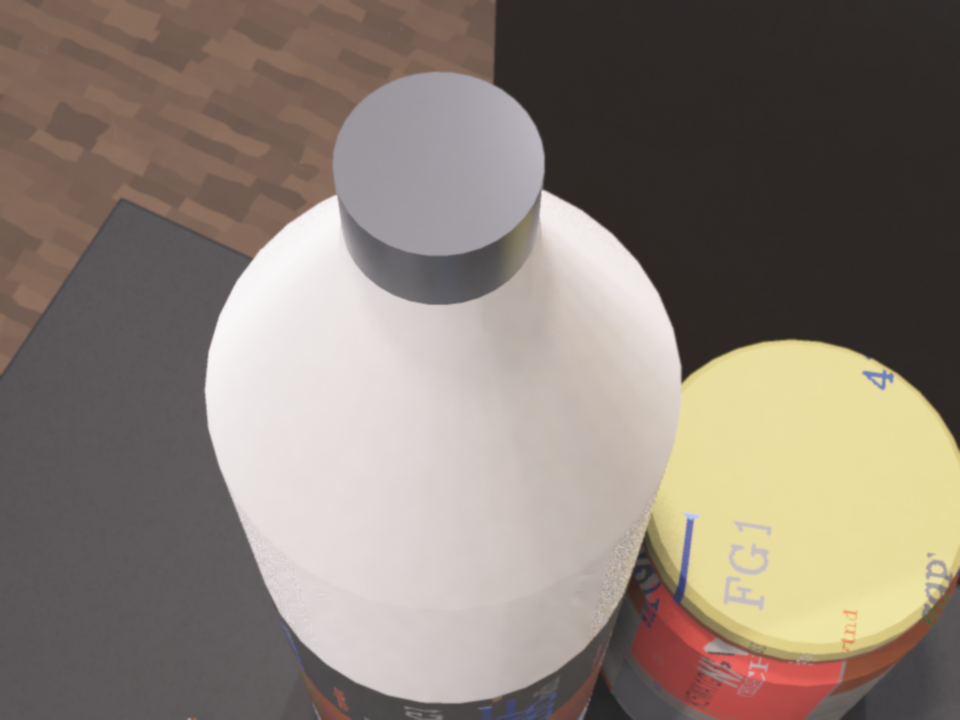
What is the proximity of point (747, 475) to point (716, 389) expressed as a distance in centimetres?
2.4

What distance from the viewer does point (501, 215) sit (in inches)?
9.13

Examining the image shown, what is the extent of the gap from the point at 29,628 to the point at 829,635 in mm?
262

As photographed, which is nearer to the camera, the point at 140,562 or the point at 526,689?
the point at 526,689

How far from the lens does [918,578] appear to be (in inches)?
15.57

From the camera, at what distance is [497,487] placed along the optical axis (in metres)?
0.273

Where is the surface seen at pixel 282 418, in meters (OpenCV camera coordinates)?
(-0.033, 0.010, 0.279)

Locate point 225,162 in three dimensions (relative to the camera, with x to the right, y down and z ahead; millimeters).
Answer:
(-248, -192, 1615)

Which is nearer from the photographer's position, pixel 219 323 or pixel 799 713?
pixel 219 323

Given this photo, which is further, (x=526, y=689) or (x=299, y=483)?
(x=526, y=689)

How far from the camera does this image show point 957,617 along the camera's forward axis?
52.8cm

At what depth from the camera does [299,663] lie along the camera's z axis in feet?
1.348

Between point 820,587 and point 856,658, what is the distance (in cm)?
2.4

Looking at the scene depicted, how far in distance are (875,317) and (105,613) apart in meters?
0.690

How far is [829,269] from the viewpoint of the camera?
106.8 cm

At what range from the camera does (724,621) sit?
0.392 m

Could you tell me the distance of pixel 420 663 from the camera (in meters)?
0.327
